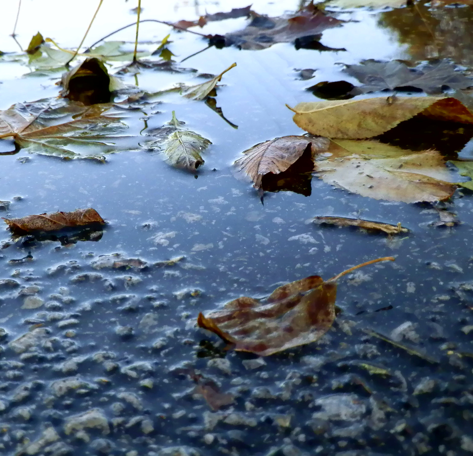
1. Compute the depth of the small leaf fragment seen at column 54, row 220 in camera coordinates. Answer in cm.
33.4 cm
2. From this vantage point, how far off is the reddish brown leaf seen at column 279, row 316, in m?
0.288 m
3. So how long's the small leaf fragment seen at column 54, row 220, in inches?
1.6 in
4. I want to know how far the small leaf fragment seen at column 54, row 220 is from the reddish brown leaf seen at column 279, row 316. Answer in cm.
11.3 cm
